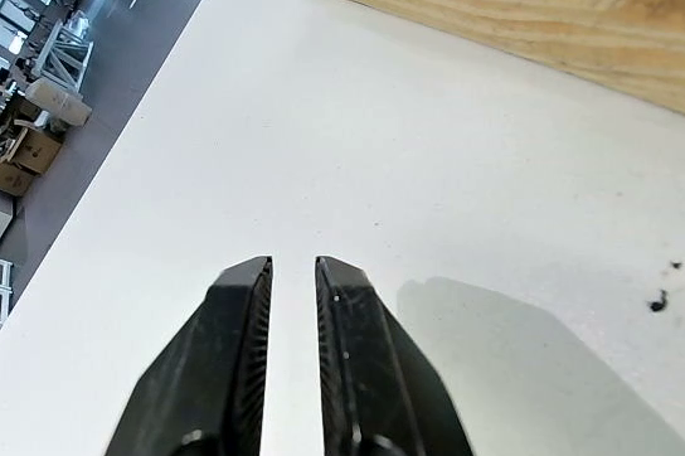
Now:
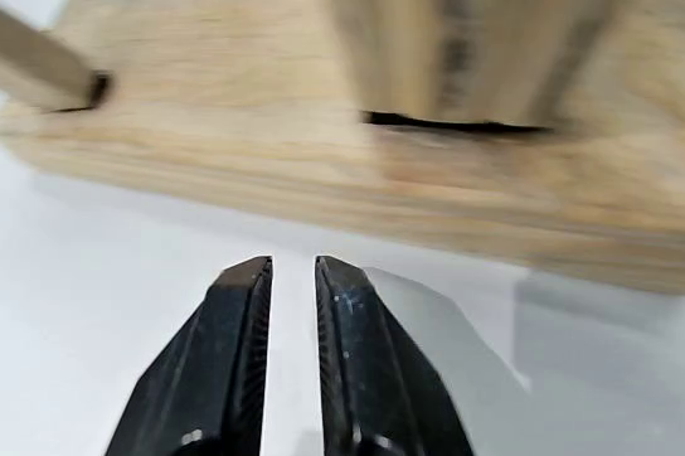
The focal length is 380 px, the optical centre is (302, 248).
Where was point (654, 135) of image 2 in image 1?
out of view
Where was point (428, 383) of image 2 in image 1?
on the gripper
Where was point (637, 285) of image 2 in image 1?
out of view
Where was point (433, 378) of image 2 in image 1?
on the gripper
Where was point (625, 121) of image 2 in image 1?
out of view
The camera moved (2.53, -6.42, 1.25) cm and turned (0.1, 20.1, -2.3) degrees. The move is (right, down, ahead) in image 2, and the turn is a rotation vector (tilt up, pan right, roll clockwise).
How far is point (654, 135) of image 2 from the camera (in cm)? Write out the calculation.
Match in image 1: out of view, so can't triangulate
Depth ≈ 8.0 cm
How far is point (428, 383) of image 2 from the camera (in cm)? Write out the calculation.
Match in image 1: it moves with the camera, so can't triangulate
Depth ≈ 6.1 cm
